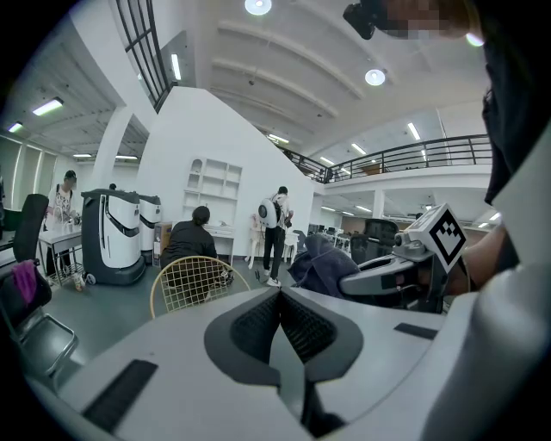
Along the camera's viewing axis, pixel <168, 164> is 186.1 cm out.
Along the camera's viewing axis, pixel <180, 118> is 183.3 cm out.
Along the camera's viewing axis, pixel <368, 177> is 362.1 cm out.
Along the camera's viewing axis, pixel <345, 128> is 465.0 cm out.
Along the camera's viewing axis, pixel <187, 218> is 212.0 cm out.
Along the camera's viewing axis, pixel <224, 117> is 221.4 cm out.
